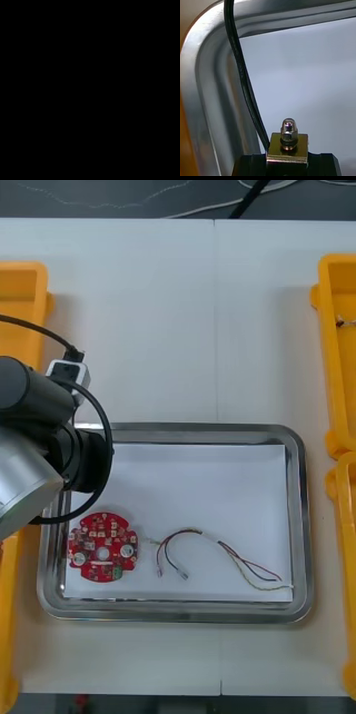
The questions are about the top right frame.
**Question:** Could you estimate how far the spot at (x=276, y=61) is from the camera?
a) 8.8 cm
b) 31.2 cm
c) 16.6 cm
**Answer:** c

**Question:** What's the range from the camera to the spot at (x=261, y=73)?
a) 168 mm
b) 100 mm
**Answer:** a

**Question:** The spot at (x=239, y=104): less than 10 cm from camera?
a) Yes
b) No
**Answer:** b

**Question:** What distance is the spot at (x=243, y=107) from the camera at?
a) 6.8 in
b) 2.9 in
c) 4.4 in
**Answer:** a

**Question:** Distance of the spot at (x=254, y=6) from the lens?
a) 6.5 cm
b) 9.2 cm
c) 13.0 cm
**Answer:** c

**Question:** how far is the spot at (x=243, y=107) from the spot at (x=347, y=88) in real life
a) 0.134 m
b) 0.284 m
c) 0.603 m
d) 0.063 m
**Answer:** d

